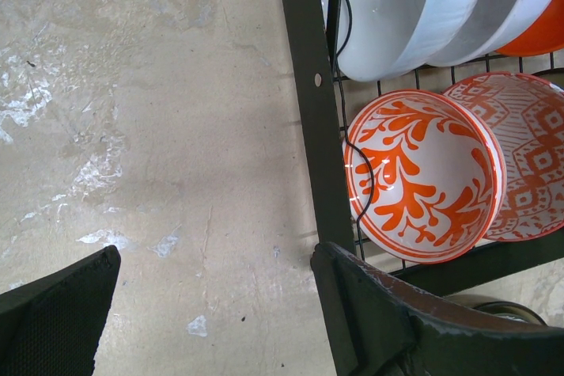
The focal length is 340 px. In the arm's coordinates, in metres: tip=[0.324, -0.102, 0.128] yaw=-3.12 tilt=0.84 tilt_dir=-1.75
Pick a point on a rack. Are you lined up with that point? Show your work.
Rack: at (494, 260)
Spot straight below the gripper: (196, 223)
Offset right in the image ≈ 0.227 m
Offset up in the image ≈ -0.028 m
Image right, in the arm's axes = (cos(yaw), sin(yaw)) = (cos(-3.12), sin(-3.12)) = (-1.000, -0.022)
Image up, in the arm's axes = (-sin(yaw), cos(yaw)) = (0.022, -1.000)
Move = offset right × image right + offset up × image up = 0.227 × (-1.000, -0.022) + (-0.028) × (0.022, -1.000) = (-0.228, 0.023) m
Goal = tip + move = (0.324, -0.102) + (-0.228, 0.023) = (0.096, -0.079) m
Length of the move = √((-0.228)² + 0.023²) = 0.229 m
Lined up (within 0.02 m)? 0.229 ≥ 0.02, so no
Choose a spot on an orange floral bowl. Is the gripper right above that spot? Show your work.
Orange floral bowl: at (426, 144)
Spot straight below the gripper: (196, 223)
Offset right in the image ≈ 0.164 m
Offset up in the image ≈ 0.060 m
Image right, in the arm's axes = (cos(yaw), sin(yaw)) = (cos(-3.12), sin(-3.12)) = (-1.000, -0.022)
Image up, in the arm's axes = (-sin(yaw), cos(yaw)) = (0.022, -1.000)
Move = offset right × image right + offset up × image up = 0.164 × (-1.000, -0.022) + 0.060 × (0.022, -1.000) = (-0.163, -0.064) m
Goal = tip + move = (0.324, -0.102) + (-0.163, -0.064) = (0.161, -0.166) m
Length of the move = √((-0.163)² + (-0.064)²) = 0.175 m
Lined up (within 0.02 m)? 0.175 ≥ 0.02, so no
